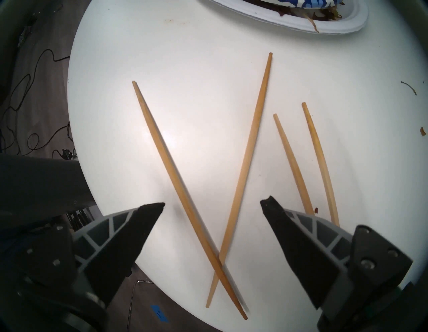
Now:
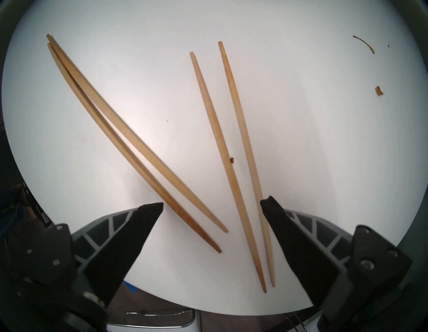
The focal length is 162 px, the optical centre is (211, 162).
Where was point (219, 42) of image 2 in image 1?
[303, 103]
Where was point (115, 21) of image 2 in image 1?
[204, 81]
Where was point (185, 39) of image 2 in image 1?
[270, 101]
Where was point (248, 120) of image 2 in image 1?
[328, 173]
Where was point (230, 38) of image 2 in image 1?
[309, 99]
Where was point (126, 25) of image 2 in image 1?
[215, 86]
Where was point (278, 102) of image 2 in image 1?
[351, 154]
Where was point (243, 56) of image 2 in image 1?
[320, 115]
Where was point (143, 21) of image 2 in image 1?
[231, 82]
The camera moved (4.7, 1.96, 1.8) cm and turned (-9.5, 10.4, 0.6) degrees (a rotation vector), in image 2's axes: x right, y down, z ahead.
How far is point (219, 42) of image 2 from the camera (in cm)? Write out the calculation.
Same point in image 1: (303, 103)
Lens distortion: too large to triangulate
Depth ≈ 12.1 cm
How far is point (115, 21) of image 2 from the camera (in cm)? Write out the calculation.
Same point in image 1: (204, 81)
Lens distortion: too large to triangulate
Depth ≈ 10.7 cm
